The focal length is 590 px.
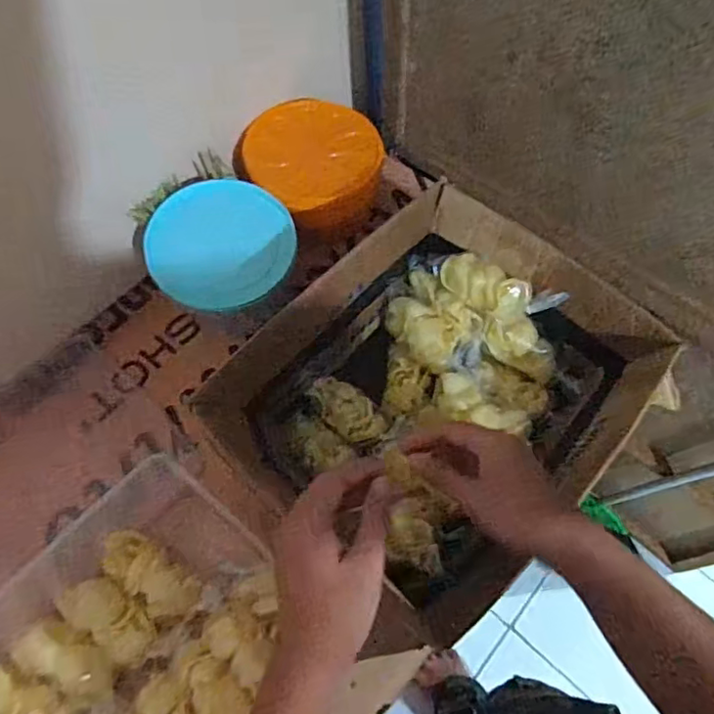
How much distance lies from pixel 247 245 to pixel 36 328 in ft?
1.01

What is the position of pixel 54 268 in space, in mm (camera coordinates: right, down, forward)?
(-400, -119, 811)

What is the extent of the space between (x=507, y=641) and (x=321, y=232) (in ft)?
3.42

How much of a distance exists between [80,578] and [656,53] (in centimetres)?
82.1

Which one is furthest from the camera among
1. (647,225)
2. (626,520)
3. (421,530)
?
(626,520)

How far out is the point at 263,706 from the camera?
39.8 cm

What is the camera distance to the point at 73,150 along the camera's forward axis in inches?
30.24

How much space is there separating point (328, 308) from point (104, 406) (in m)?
0.36

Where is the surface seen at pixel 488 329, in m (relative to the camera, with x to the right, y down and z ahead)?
(0.165, -0.035, 0.727)

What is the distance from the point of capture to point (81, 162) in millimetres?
777

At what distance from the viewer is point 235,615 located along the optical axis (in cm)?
66.8

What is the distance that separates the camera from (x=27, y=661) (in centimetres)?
63.5

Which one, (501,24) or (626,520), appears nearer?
(501,24)

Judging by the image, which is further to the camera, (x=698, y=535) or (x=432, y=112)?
(x=698, y=535)

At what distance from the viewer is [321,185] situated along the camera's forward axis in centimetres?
84.3

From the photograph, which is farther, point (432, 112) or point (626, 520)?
point (626, 520)

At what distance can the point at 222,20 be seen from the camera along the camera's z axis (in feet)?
2.53

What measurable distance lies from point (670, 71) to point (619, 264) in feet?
0.92

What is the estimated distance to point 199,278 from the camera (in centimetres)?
77.3

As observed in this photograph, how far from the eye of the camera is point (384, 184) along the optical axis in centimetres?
97.3

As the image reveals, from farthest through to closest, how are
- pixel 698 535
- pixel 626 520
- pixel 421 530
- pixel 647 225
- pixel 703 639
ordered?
1. pixel 626 520
2. pixel 698 535
3. pixel 647 225
4. pixel 421 530
5. pixel 703 639

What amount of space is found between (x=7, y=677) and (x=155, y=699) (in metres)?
0.15

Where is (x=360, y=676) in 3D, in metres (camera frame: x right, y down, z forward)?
(0.005, 0.352, 0.667)
